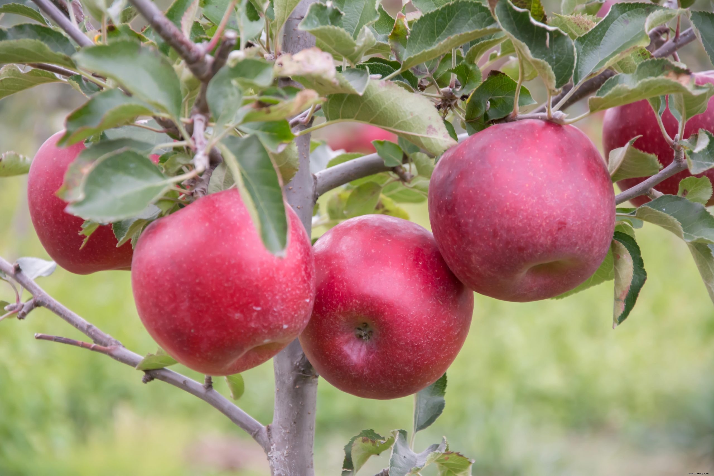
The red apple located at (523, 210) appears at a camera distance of 38.3 centimetres.
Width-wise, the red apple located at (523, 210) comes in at 7.8 centimetres.
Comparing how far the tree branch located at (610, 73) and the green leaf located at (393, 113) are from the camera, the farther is the tree branch.
